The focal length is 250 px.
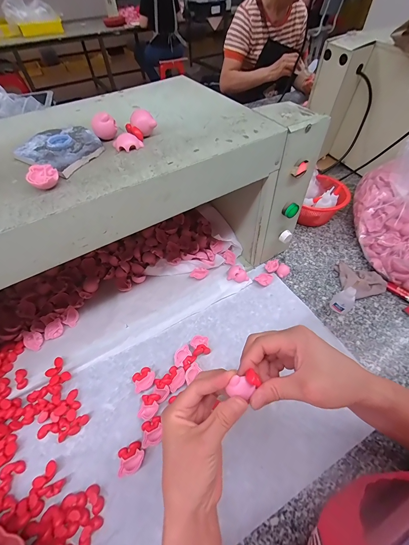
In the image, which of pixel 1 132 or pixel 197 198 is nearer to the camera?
pixel 197 198

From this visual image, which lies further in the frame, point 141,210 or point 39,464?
point 39,464

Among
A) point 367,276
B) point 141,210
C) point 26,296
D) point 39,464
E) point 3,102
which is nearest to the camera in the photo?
point 141,210

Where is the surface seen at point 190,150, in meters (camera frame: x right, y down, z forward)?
(-0.017, -0.148, 0.297)

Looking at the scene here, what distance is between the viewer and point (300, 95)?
3.970 ft

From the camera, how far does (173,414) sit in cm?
23.4

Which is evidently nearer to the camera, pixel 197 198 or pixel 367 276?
pixel 197 198

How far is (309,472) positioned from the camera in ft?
1.09

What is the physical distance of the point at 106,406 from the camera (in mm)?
389

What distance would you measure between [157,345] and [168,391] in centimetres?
8.9

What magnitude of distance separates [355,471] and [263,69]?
4.243ft

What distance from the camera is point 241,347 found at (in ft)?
1.46

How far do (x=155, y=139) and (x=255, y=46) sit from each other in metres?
1.14

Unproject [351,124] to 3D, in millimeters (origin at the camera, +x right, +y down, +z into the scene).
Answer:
(426, -428, 712)

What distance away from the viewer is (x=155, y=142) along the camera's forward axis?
309 millimetres

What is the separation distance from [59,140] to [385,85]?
0.75m

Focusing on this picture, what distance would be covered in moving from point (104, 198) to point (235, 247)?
0.33 metres

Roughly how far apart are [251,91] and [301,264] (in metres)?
1.08

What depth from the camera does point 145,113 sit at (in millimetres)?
301

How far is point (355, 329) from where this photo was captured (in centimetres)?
45.5

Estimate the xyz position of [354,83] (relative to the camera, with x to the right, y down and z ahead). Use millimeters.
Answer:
(390, -491, 639)

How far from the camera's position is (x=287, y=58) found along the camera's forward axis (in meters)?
0.96

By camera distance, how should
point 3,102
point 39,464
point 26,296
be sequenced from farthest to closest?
point 3,102 > point 26,296 > point 39,464
